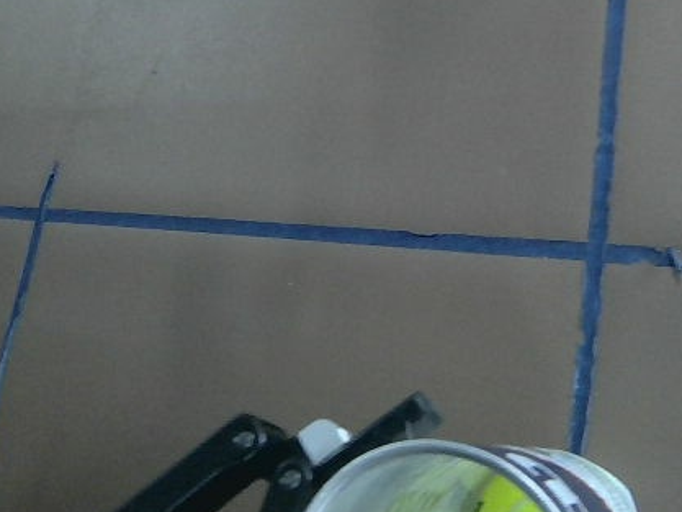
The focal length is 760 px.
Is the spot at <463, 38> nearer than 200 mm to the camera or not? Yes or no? No
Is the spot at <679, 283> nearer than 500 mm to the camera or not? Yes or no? Yes
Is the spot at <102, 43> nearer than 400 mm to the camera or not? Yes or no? No
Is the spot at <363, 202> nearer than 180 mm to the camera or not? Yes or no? No
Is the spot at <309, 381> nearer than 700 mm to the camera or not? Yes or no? Yes
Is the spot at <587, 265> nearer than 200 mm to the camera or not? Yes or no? No
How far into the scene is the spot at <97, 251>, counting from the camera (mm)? 537 mm
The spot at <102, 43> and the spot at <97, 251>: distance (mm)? 165 mm
